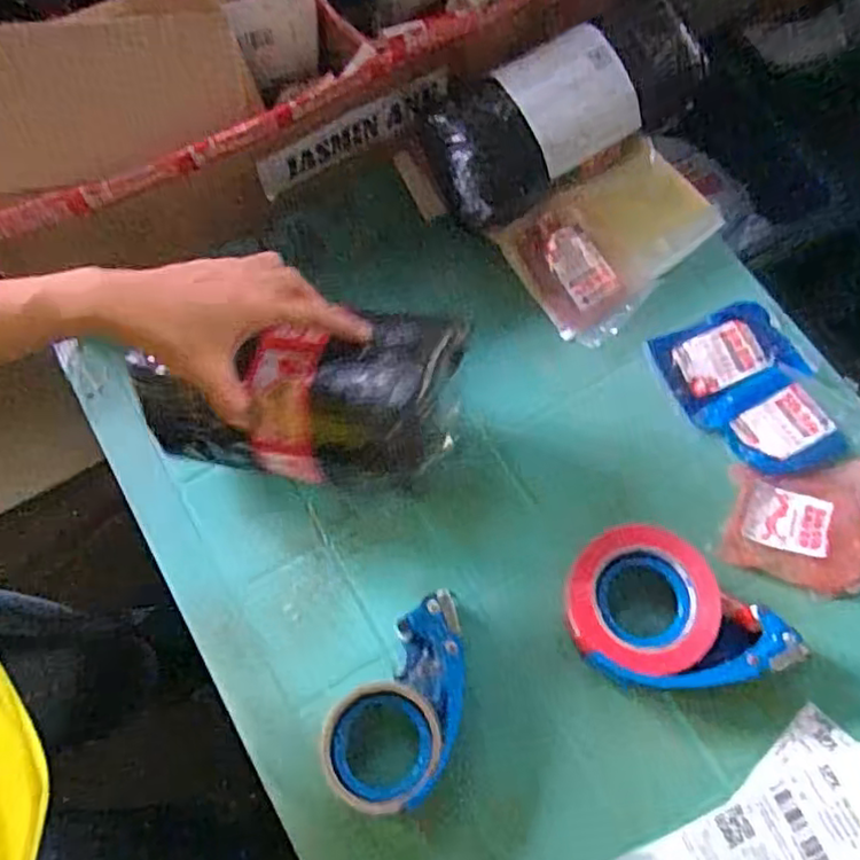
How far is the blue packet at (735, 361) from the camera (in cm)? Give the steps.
Endpoints: (671, 392), (780, 329)
True size ≈ 11.3 cm
Size in pixels = √((780 − 671)² + (392 − 329)²) = 126 px
Focal length ≈ 720 px
Depth = focal length × true size / size in pixels = 720 × 11.3 / 126 = 64.6 cm
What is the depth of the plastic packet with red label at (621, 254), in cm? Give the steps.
Endpoints: (533, 298), (693, 185)
True size ≈ 18.6 cm
Size in pixels = √((693 − 533)² + (298 − 185)²) = 196 px
Depth = focal length × true size / size in pixels = 720 × 18.6 / 196 = 68.3 cm
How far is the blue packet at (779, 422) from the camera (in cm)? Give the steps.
Endpoints: (743, 382), (820, 469)
True size ≈ 10.0 cm
Size in pixels = √((820 − 743)² + (469 − 382)²) = 116 px
Depth = focal length × true size / size in pixels = 720 × 10.0 / 116 = 62.1 cm
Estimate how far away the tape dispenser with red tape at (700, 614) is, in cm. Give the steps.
Endpoints: (590, 541), (759, 678)
True size ≈ 16.8 cm
Size in pixels = √((759 − 590)² + (678 − 541)²) = 218 px
Depth = focal length × true size / size in pixels = 720 × 16.8 / 218 = 55.5 cm
